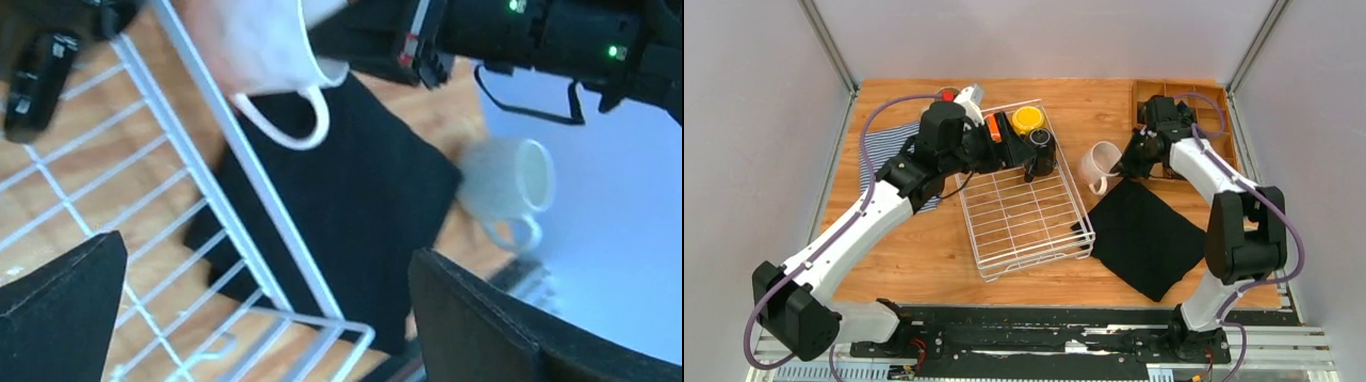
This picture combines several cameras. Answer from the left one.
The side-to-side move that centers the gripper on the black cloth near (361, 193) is 3.2 inches right.
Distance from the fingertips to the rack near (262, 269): 10.2 inches.
